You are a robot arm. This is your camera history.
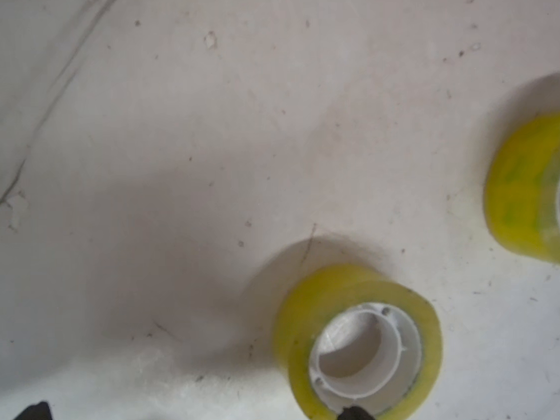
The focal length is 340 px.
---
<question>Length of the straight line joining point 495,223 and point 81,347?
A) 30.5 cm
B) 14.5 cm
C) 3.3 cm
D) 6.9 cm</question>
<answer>B)</answer>
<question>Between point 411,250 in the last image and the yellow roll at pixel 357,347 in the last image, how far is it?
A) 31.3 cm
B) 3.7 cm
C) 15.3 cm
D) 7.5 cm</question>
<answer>B)</answer>
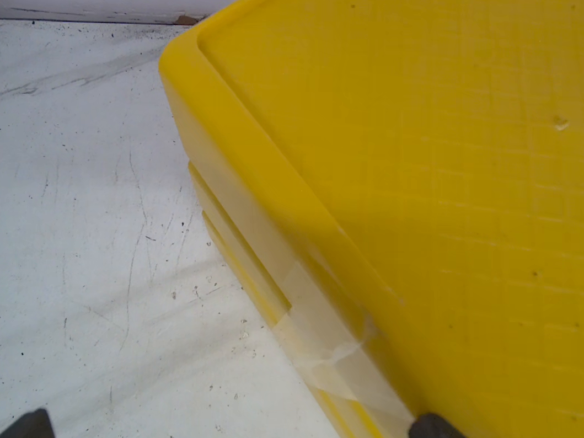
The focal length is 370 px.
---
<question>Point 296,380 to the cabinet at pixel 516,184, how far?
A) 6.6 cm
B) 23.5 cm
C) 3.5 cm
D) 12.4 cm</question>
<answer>B)</answer>
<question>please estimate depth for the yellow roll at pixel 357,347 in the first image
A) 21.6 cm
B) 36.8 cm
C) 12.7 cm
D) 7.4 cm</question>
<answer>C)</answer>
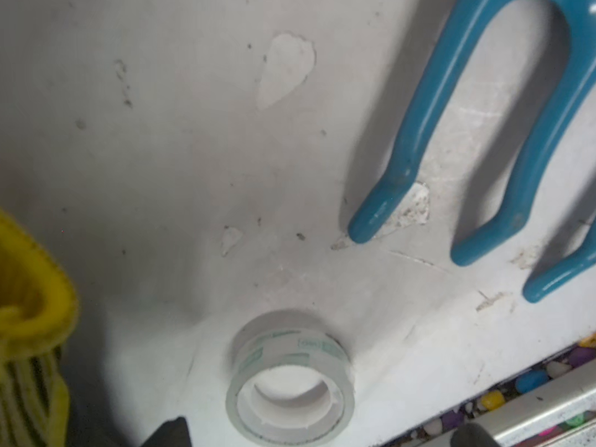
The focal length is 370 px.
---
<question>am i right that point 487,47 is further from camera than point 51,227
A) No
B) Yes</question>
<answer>A)</answer>
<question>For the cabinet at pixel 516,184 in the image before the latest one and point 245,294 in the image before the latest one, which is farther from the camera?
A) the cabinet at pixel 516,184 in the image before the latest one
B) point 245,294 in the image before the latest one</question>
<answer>B)</answer>
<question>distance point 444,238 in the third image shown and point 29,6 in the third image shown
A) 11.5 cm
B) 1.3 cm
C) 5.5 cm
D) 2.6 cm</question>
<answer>A)</answer>
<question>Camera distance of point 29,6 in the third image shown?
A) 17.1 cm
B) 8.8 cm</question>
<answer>B)</answer>
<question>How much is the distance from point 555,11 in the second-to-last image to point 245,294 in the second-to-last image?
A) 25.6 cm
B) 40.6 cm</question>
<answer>A)</answer>
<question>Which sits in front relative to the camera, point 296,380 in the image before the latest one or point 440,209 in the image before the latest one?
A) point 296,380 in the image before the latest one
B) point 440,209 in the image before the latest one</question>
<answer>B)</answer>
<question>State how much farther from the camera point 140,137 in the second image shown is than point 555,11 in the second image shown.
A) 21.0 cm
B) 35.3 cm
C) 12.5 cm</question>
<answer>A)</answer>
